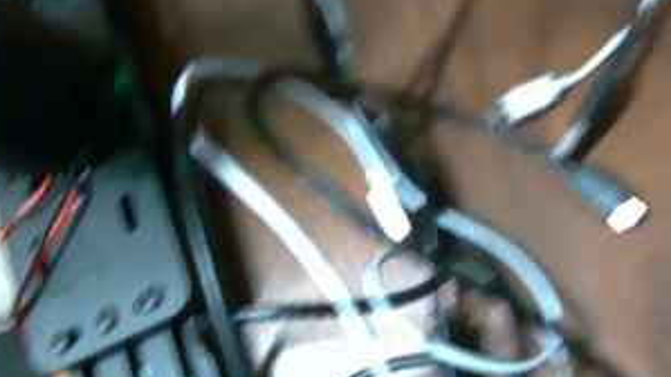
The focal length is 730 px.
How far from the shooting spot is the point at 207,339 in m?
0.277

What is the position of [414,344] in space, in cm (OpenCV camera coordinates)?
(2.9, 5.7, 26.4)

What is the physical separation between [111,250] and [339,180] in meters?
0.088

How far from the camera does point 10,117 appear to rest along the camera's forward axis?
27.0 cm

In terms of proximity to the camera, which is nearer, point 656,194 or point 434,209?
point 656,194

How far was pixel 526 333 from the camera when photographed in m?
0.250

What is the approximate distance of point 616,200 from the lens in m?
0.247

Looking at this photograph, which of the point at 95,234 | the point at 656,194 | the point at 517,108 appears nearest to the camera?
the point at 656,194

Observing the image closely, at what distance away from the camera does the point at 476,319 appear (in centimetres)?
25.8

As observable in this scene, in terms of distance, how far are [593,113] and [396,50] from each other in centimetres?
8.5

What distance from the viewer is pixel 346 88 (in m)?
0.304

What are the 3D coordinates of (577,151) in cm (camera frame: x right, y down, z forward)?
(8.9, -1.4, 26.1)

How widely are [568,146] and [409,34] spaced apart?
83 mm

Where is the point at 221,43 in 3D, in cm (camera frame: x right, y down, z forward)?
(-4.7, -6.1, 33.4)

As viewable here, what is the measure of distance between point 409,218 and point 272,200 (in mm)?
60

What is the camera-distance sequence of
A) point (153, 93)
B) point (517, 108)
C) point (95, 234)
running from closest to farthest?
point (517, 108), point (95, 234), point (153, 93)

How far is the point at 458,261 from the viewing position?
0.265m

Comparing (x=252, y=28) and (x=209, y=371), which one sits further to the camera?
(x=252, y=28)

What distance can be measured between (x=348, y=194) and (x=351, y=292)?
0.039 metres

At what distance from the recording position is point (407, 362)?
26.2cm

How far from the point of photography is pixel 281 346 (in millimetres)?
284

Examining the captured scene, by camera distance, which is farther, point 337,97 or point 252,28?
point 252,28

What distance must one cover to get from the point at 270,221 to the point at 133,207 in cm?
5.0
